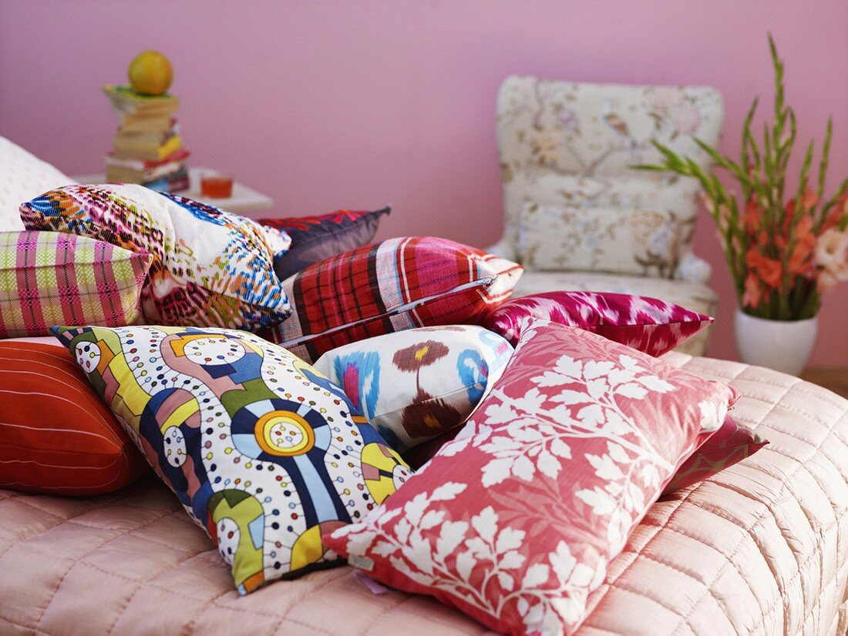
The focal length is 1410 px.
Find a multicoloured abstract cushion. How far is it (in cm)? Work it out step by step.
Position in the image: (243, 440)
Edges: (54, 329), (355, 519)
Size in the image = √((355 − 54)² + (519 − 329)²) = 356 px
Actual size ≈ 49.2 cm
Depth = focal length × actual size ÷ size in the image = 1410 × 49.2 ÷ 356 = 194.9 cm
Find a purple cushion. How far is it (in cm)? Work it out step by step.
Position in the image: (322, 237)
Edges: (274, 259), (390, 212)
Size in the image = √((390 − 274)² + (259 − 212)²) = 125 px
Actual size ≈ 22.5 cm
Depth = focal length × actual size ÷ size in the image = 1410 × 22.5 ÷ 125 = 253.8 cm
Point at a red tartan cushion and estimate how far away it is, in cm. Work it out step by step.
Position in the image: (389, 292)
Edges: (260, 333), (522, 267)
Size in the image = √((522 − 260)² + (333 − 267)²) = 270 px
Actual size ≈ 43.6 cm
Depth = focal length × actual size ÷ size in the image = 1410 × 43.6 ÷ 270 = 227.7 cm
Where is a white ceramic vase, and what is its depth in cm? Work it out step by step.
Position in the image: (775, 341)
Edges: (736, 336), (812, 346)
Size in the image = √((812 − 736)² + (346 − 336)²) = 77 px
Actual size ≈ 20.4 cm
Depth = focal length × actual size ÷ size in the image = 1410 × 20.4 ÷ 77 = 373.6 cm
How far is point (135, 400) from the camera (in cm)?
198.9
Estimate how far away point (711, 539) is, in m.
1.981
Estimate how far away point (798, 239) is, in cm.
357.5
